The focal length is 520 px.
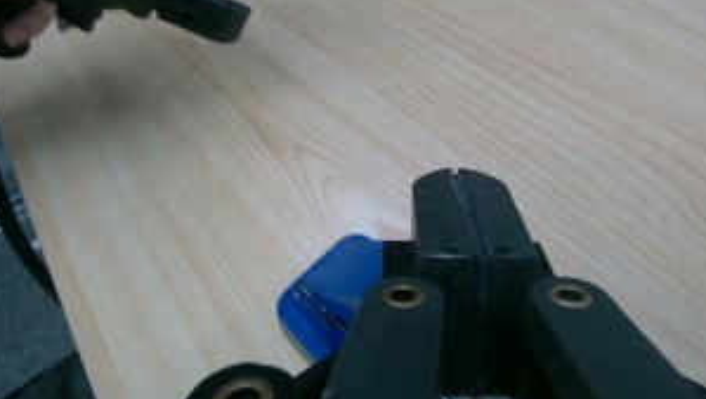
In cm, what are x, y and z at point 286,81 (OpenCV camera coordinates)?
(-3.9, -7.1, 31.2)

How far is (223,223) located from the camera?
252 millimetres

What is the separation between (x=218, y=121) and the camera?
301mm

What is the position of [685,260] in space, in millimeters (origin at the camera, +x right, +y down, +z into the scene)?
(129, 24, 187)

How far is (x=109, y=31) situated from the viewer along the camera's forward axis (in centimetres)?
39.4

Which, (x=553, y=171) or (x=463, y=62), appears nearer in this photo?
(x=553, y=171)

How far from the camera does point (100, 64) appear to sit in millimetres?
366

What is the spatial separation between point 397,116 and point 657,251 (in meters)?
0.141

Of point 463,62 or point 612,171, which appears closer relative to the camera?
point 612,171

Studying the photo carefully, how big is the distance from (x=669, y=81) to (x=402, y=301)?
0.244 m

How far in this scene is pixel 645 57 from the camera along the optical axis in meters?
0.259

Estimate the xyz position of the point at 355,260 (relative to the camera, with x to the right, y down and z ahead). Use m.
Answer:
(0.002, 0.024, 0.203)

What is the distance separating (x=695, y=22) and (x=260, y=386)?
12.47 inches

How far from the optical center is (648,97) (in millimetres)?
242

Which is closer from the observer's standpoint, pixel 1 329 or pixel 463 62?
pixel 463 62

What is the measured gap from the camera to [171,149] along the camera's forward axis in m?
0.295

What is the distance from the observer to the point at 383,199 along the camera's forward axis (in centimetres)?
23.9

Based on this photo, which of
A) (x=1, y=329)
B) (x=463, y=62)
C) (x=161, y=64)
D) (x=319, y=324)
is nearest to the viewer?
(x=319, y=324)

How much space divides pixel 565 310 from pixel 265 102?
261 millimetres

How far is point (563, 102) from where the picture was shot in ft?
0.828

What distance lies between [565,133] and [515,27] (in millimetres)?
94

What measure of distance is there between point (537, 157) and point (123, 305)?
197mm

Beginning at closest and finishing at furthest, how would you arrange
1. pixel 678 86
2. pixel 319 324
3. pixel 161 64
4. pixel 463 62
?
pixel 319 324 → pixel 678 86 → pixel 463 62 → pixel 161 64
